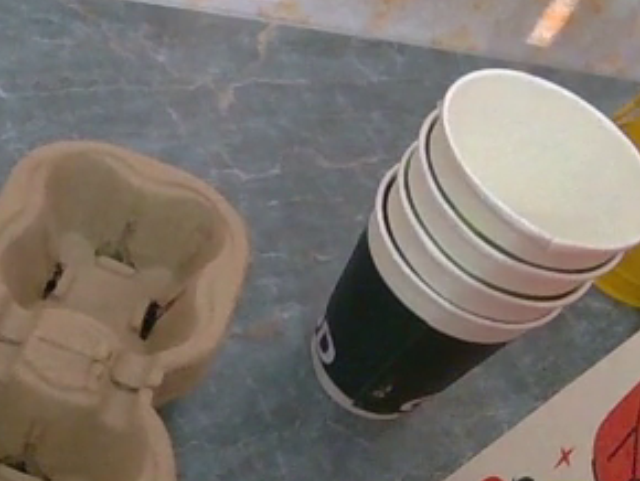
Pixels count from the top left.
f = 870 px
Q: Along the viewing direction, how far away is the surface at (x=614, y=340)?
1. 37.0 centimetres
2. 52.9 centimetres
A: 2.
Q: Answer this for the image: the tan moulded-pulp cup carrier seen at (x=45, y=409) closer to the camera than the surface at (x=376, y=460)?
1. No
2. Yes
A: 2.
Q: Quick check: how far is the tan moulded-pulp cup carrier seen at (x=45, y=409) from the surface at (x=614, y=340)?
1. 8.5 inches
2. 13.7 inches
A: 2.
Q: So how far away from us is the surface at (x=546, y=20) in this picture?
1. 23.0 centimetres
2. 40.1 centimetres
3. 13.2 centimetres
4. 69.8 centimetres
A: 4.
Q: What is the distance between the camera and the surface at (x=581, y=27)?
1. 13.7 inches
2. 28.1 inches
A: 2.
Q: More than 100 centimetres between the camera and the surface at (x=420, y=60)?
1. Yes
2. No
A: 2.
